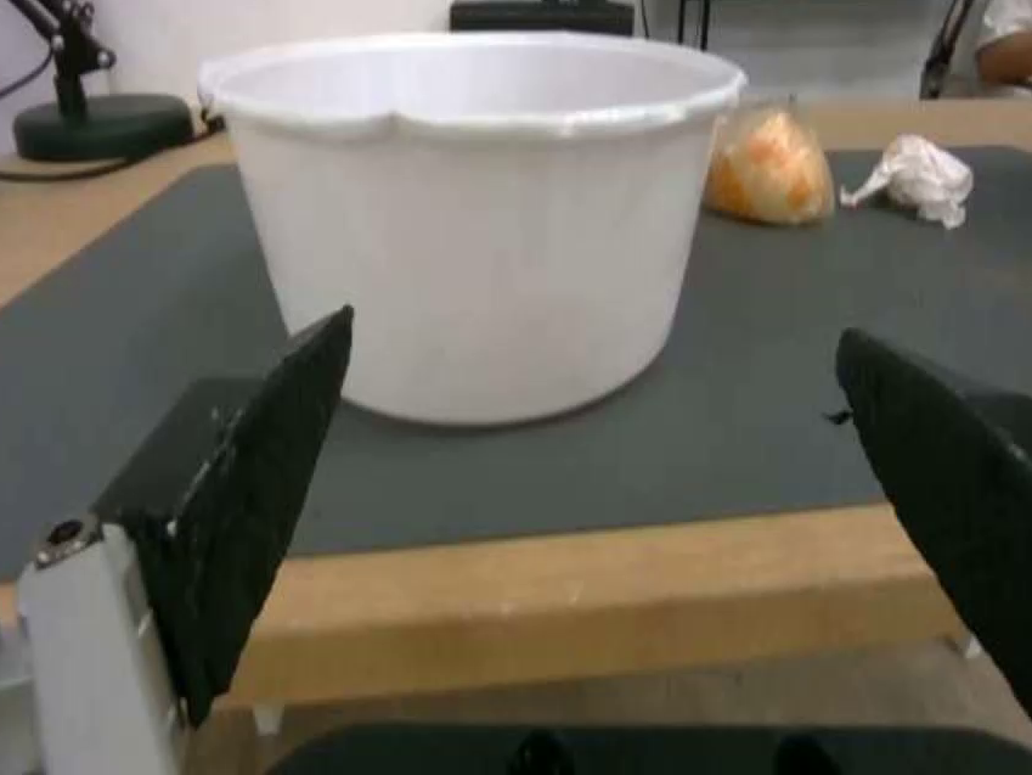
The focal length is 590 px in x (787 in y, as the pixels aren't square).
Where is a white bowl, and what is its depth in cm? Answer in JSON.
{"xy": [484, 189], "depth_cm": 18.9}
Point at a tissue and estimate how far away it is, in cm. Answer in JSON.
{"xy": [921, 177], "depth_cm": 42.2}
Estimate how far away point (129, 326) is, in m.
0.30
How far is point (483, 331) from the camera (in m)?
0.21
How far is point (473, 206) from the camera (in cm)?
19.2
